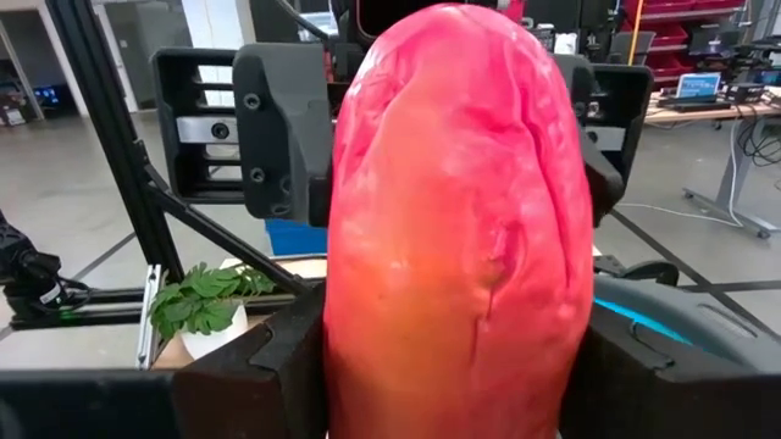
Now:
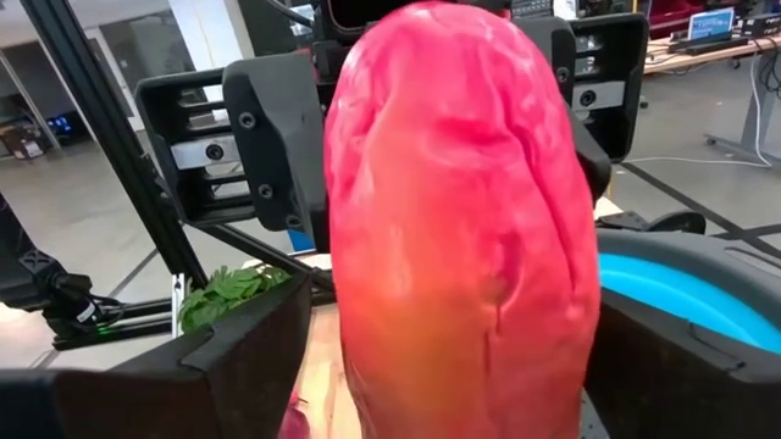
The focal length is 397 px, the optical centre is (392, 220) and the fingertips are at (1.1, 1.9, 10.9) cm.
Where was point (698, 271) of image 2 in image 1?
[670, 322]
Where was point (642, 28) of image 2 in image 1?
[647, 81]
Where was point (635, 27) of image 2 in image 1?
[640, 79]
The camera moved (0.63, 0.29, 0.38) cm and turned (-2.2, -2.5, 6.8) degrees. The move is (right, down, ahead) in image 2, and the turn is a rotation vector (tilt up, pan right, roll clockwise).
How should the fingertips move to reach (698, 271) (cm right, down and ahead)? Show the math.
In image 1: (670, 322)
Lens distortion: small
With the camera's turn undone = (670, 322) rotated by (2.2, 2.5, -6.8) degrees = (704, 274)
Shift in x = 704 − 698 = 6 px, too small to triangulate
Estimated depth ≈ 24.4 cm
Right of the camera ≈ 19.1 cm
Down from the camera ≈ 3.1 cm
From the fingertips = (right, down, depth) − fingertips = (19.1, 3.1, 24.4) − (1.1, 1.9, 10.9) = (18.0, 1.2, 13.5) cm
Between the fingers? no
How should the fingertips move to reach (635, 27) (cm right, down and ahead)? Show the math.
In image 1: (640, 79)
Lens distortion: small, but the parallax is too slight for a reliable depth
Estimated depth ≈ 14.3 cm
Right of the camera ≈ 8.9 cm
Down from the camera ≈ -7.1 cm
From the fingertips = (right, down, depth) − fingertips = (8.9, -7.1, 14.3) − (1.1, 1.9, 10.9) = (7.8, -9.0, 3.4) cm
Between the fingers? no
